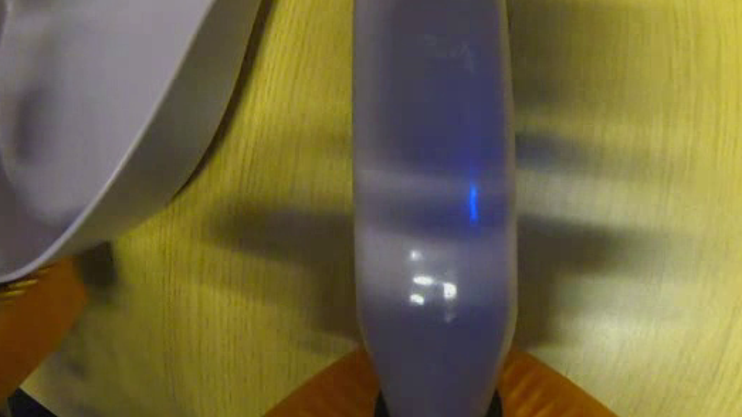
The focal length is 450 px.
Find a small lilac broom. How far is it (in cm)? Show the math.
Pixel: (432, 117)
Endpoints: (356, 274), (516, 270)
Size in pixels = √((516 − 356)² + (274 − 270)²) = 160 px
Real size ≈ 3.3 cm
Depth = focal length × real size ÷ size in pixels = 450 × 3.3 ÷ 160 = 9.3 cm
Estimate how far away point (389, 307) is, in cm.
8.7
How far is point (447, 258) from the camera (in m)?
0.085
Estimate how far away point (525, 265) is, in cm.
13.2
